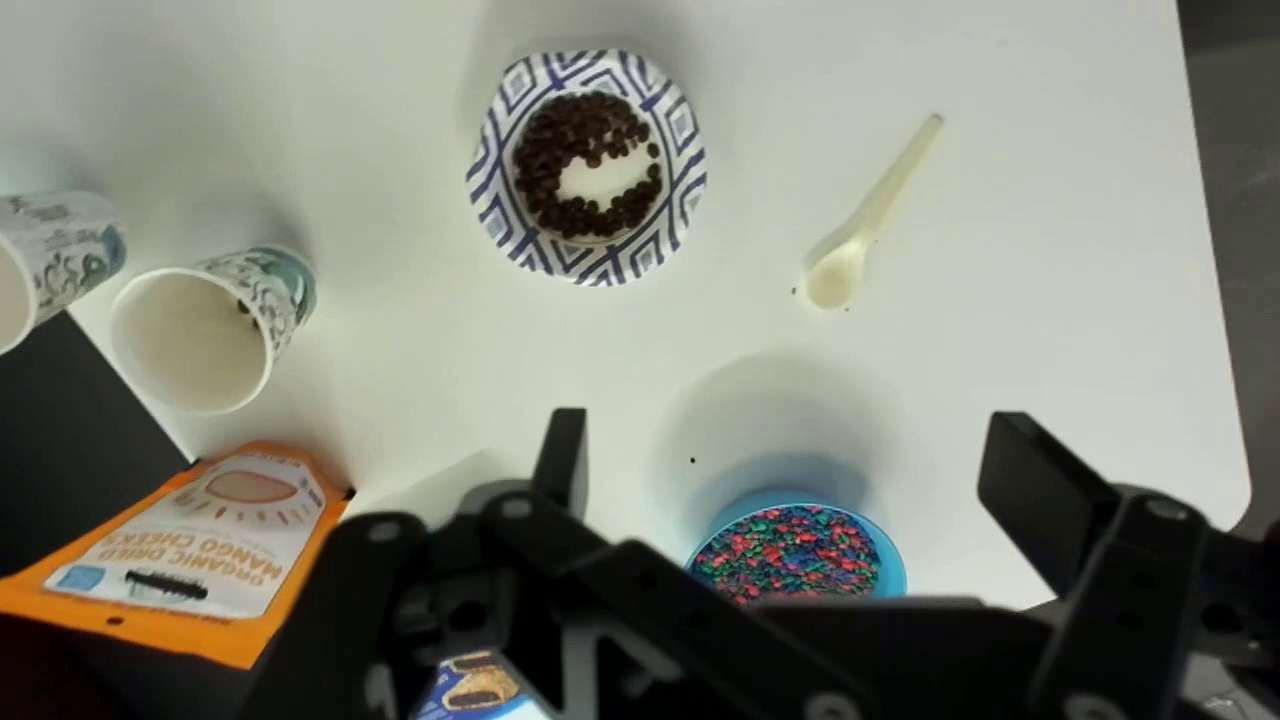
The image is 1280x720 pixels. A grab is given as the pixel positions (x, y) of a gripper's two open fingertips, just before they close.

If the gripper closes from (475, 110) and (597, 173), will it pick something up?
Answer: Yes

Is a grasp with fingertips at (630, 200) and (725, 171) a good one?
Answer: Yes

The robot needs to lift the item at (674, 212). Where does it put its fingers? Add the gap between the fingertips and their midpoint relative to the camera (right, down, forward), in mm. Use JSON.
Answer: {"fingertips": [[470, 125], [599, 168]], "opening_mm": 87, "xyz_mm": [-72, -141, 480]}

